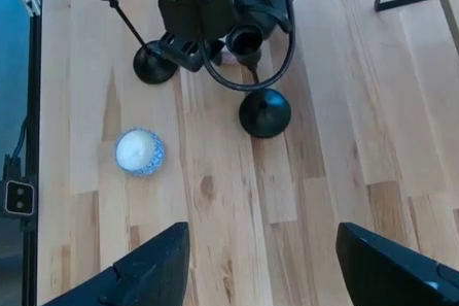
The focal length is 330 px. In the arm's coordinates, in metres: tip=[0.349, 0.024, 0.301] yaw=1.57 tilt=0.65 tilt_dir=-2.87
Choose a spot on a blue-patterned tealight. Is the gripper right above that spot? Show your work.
Blue-patterned tealight: at (139, 145)
Where the gripper would land: (299, 261)
Gap right in the image ~ -0.199 m
Gap up in the image ~ 0.147 m
Image right, in the arm's axes = (cos(yaw), sin(yaw)) = (cos(1.57), sin(1.57)) = (0.001, 1.000)
Image up, in the arm's axes = (-sin(yaw), cos(yaw)) = (-1.000, 0.001)
Move = gap right * image right + gap up * image up = -0.199 * (0.001, 1.000) + 0.147 * (-1.000, 0.001) = (-0.147, -0.199) m
New position = tip + move = (0.349, 0.024) + (-0.147, -0.199) = (0.202, -0.175) m
Length of the move = sqrt((-0.147)**2 + (-0.199)**2) = 0.247 m
Lined up (within 0.02 m)? 0.247 >= 0.02, so no
